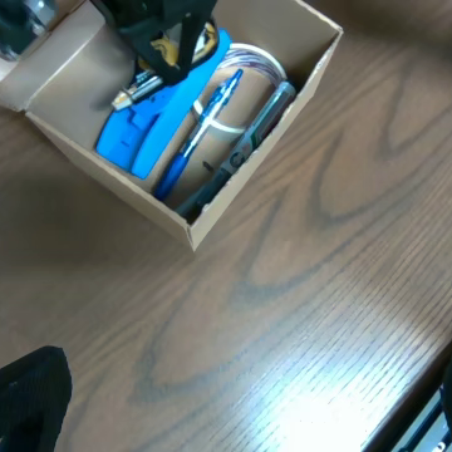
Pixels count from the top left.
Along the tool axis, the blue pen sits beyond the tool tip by 32.1 cm.
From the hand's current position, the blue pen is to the left.
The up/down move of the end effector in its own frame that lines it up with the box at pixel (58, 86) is 3.7 cm up.
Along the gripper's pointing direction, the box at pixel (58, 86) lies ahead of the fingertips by 22.0 cm.
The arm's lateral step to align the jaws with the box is 13.2 cm to the left.
